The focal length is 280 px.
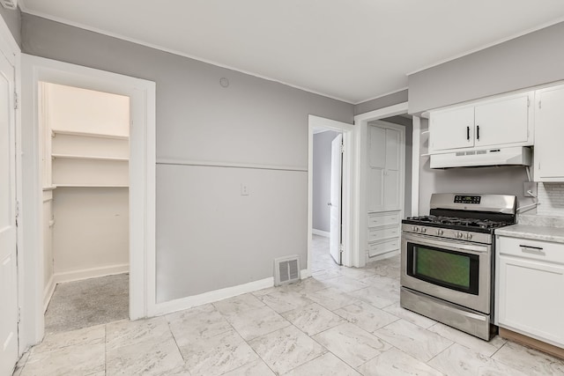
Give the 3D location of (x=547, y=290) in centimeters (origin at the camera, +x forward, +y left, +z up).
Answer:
(201, -193, -74)

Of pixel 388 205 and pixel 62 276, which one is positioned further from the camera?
pixel 388 205

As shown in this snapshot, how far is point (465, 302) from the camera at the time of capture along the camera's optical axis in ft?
7.79

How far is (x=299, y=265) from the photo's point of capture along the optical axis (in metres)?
3.62

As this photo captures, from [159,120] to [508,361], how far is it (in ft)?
11.3

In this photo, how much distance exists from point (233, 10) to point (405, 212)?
463 cm

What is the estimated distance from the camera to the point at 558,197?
92.7 inches

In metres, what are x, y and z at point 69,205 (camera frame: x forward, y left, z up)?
(3.51, 2.70, -0.22)

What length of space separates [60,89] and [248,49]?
98.4 inches

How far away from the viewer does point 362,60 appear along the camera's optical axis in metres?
2.84

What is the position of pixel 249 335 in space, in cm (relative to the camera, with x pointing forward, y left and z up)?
(233, 27, -124)

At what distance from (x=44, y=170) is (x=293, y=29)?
2939mm

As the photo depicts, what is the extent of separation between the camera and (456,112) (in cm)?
274

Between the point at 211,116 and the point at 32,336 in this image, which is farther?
the point at 211,116

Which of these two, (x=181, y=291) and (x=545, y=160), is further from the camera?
(x=181, y=291)

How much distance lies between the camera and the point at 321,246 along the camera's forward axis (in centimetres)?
574

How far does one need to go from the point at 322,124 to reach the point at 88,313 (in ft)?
11.3

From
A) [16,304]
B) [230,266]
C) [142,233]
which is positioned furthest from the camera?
[230,266]

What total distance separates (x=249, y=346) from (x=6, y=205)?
6.29ft

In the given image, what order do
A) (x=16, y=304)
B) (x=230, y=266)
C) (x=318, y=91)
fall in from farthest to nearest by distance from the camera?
(x=318, y=91)
(x=230, y=266)
(x=16, y=304)

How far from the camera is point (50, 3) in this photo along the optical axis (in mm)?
1979

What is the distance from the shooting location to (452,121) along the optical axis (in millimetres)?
2768

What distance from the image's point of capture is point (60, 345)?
7.05 ft
